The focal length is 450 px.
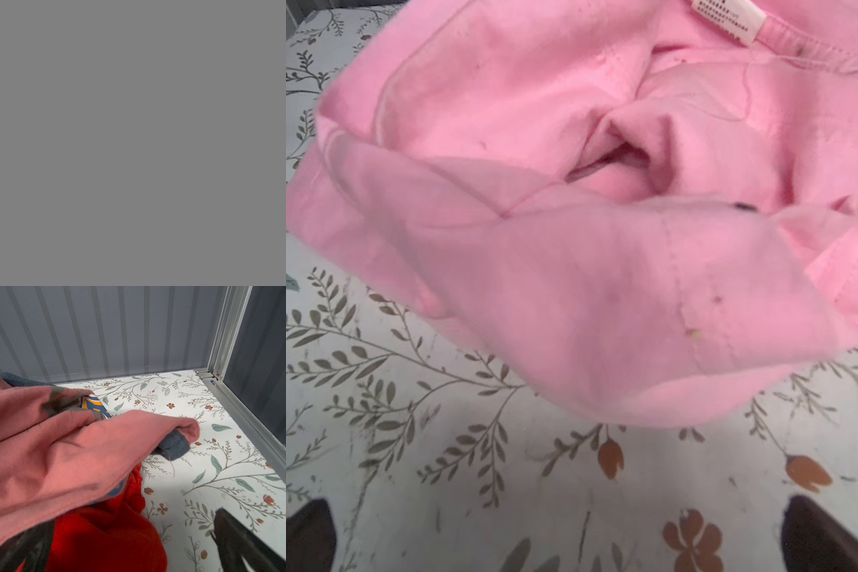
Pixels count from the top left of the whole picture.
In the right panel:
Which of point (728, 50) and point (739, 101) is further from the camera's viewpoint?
point (728, 50)

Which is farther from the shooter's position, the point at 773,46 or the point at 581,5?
the point at 773,46

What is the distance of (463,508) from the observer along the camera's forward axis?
0.14m

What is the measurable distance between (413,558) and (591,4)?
0.17 m

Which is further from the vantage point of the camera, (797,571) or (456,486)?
(456,486)

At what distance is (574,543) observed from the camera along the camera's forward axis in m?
0.13

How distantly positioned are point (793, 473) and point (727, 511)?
2.3cm

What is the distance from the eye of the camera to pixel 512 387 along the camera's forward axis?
0.521 ft

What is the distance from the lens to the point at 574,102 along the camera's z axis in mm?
148

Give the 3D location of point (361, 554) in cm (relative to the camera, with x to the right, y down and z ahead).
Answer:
(-6.3, 7.4, 13.4)

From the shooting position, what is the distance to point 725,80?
163 mm

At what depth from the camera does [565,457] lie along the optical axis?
0.14 metres

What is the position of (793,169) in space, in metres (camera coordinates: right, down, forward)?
(0.071, -0.036, 0.147)

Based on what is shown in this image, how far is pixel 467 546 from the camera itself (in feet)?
0.44

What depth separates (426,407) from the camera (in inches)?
6.20

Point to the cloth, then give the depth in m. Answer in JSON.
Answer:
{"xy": [608, 179], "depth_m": 0.154}

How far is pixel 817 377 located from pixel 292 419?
181 mm

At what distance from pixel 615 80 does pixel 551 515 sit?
0.13 meters
